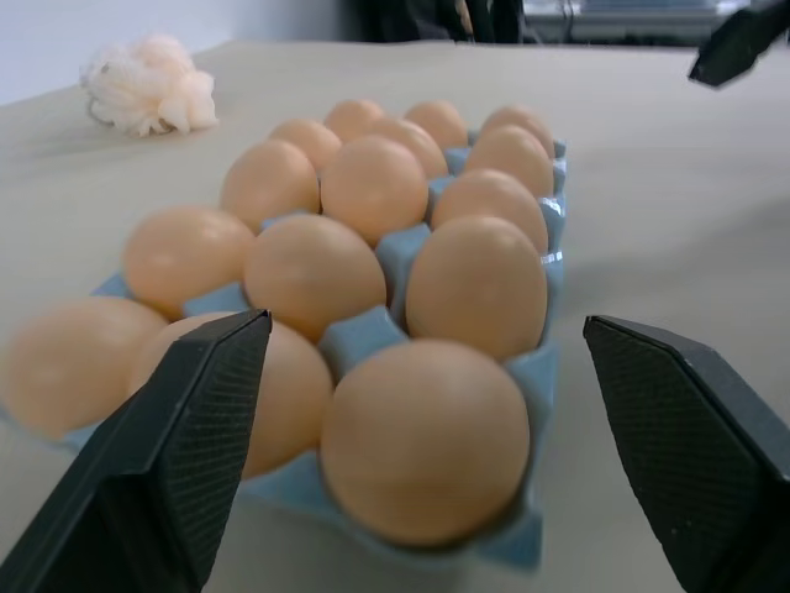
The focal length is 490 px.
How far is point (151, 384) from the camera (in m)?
0.068
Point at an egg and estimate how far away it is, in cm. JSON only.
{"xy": [426, 433], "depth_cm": 9.1}
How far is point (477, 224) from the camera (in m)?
0.144
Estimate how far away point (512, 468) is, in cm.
9.7
